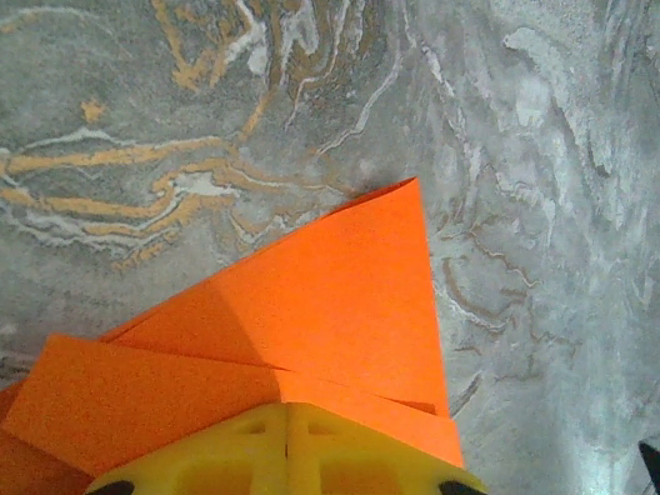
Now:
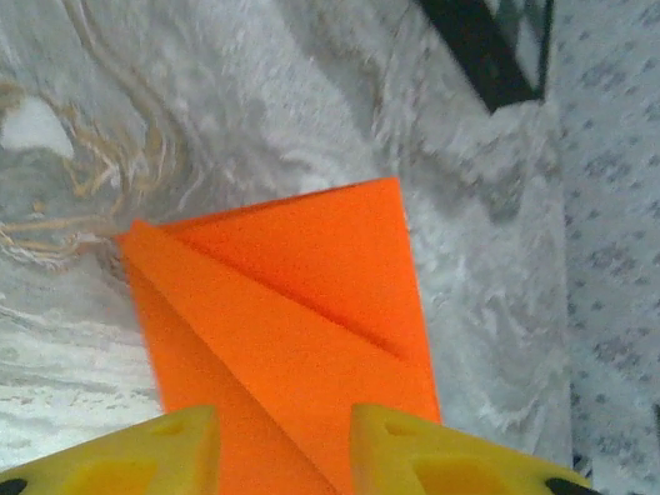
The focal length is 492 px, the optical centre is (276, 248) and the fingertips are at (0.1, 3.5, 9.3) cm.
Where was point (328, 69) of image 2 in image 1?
out of view
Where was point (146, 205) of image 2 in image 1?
[308, 120]
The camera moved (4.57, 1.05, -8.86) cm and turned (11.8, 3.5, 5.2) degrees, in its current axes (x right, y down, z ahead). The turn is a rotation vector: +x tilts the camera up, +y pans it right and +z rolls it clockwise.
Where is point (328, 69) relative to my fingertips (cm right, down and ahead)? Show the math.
In image 1: out of view, so can't triangulate
Depth ≈ 25.7 cm
Right of the camera = (x − centre x) × depth / focal length = (328 − 276) × 25.7 / 492 = 2.7 cm
Down from the camera = (y − centre y) × depth / focal length = (69 − 248) × 25.7 / 492 = -9.4 cm
Offset = (right, down, depth) − fingertips = (2.7, -9.4, 25.7) − (0.1, 3.5, 9.3) = (2.6, -12.9, 16.4) cm
Between the fingers? no
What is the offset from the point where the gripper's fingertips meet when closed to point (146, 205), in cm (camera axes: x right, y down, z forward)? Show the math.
In image 1: (308, 120)
Lens distortion: small
With the camera's turn undone = (308, 120) rotated by (-11.8, -3.5, -5.2) degrees = (270, 223)
Shift in x = 270 − 146 = 124 px
Pixels from centre = 270 − 276 = -6 px
Depth = (focal length × move right − pixels from centre × move ahead) / shift = (492 × 4.57 − (-6) × (-8.86)) / 124 = (2248.44 − 53.16) / 124 = 2195.28 / 124 = 17.7 cm
Right of the camera = (x − centre x) × depth / focal length = (146 − 276) × 17.7 / 492 = -4.7 cm
Down from the camera = (y − centre y) × depth / focal length = (205 − 248) × 17.7 / 492 = -1.5 cm
Offset = (right, down, depth) − fingertips = (-4.7, -1.5, 17.7) − (0.1, 3.5, 9.3) = (-4.8, -5.0, 8.4) cm
Between the fingers? no
